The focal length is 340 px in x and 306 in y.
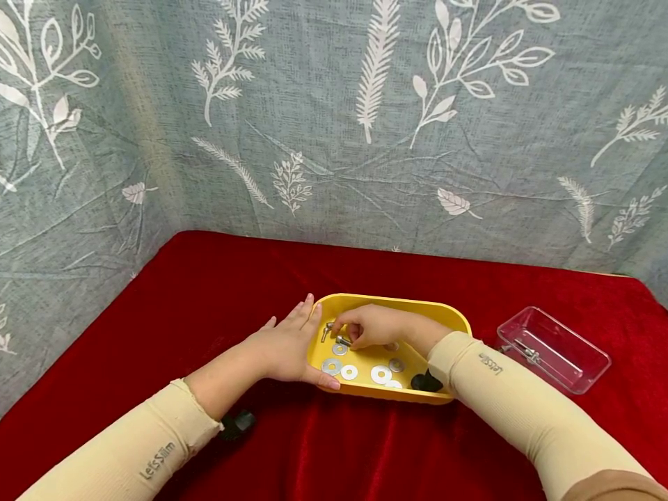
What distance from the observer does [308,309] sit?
20.62 inches

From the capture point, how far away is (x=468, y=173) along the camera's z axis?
57.5cm

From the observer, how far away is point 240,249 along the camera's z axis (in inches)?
29.23

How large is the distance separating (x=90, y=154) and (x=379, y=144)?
416 mm

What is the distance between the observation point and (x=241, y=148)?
61.6 cm

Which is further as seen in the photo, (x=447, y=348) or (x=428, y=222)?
(x=428, y=222)

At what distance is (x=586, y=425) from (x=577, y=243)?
1.573 ft

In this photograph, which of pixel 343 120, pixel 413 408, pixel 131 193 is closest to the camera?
pixel 413 408

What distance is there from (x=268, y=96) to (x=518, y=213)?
1.606 ft

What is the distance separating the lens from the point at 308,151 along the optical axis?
0.586 meters

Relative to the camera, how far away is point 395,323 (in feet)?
1.551

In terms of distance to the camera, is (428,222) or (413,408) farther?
(428,222)

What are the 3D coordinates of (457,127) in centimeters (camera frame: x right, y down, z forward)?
(19.3, -21.4, 52.3)

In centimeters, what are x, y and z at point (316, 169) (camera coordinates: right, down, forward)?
(-2.9, -15.9, 60.9)

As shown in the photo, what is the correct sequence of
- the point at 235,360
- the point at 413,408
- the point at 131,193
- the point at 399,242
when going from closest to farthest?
the point at 235,360 < the point at 413,408 < the point at 131,193 < the point at 399,242

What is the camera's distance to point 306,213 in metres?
0.687

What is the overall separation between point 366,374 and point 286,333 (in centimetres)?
14.5

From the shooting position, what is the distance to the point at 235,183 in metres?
0.671

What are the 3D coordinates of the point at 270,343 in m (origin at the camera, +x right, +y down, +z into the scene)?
(-0.078, 0.127, 0.430)

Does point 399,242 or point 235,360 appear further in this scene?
point 399,242

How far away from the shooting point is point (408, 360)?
53.6 centimetres

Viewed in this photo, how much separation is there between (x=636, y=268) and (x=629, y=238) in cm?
11.1

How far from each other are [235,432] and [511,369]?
328 mm
